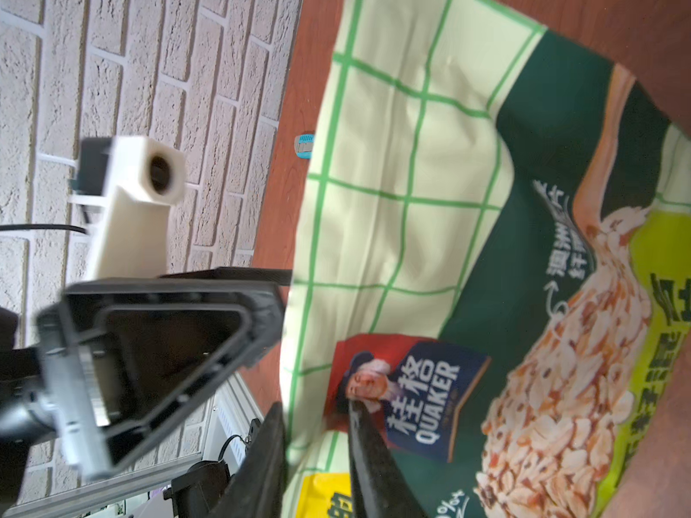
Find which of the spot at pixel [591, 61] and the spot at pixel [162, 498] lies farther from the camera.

the spot at pixel [162, 498]

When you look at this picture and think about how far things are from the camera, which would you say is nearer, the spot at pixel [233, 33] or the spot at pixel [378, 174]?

the spot at pixel [378, 174]

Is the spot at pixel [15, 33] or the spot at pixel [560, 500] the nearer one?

the spot at pixel [560, 500]

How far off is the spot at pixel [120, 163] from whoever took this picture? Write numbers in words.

fourteen centimetres

